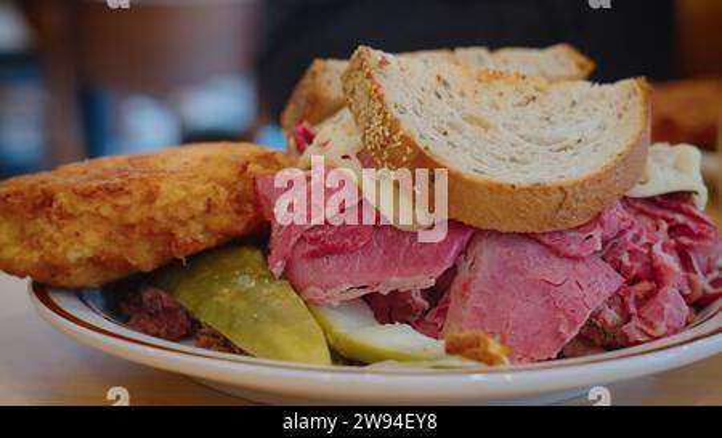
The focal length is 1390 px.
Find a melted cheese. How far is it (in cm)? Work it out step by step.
Location: (373, 190)
Edges: (316, 125), (424, 228)
Span in pixels = √((424 − 316)² + (228 − 125)²) = 149 px
Real span ≈ 5.3 cm
Distance from the camera = focal length × real span / span in pixels = 1390 × 5.3 / 149 = 49.4 cm
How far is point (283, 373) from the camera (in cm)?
41.1
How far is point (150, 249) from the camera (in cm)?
48.7
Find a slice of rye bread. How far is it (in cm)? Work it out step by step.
Location: (512, 60)
Edges: (291, 95), (589, 60)
Span in pixels = √((589 − 291)² + (95 − 60)²) = 300 px
Real span ≈ 12.6 cm
Distance from the camera = focal length × real span / span in pixels = 1390 × 12.6 / 300 = 58.4 cm
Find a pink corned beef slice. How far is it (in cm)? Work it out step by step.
Location: (355, 254)
Edges: (271, 246), (453, 263)
Span in pixels = √((453 − 271)² + (263 − 246)²) = 183 px
Real span ≈ 6.1 cm
Distance from the camera = focal length × real span / span in pixels = 1390 × 6.1 / 183 = 46.3 cm
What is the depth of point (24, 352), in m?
0.522
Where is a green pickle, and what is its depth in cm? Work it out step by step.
Location: (246, 304)
Edges: (172, 263), (329, 355)
Span in pixels = √((329 − 172)² + (355 − 263)²) = 182 px
Real span ≈ 6.1 cm
Distance from the camera = focal length × real span / span in pixels = 1390 × 6.1 / 182 = 46.6 cm
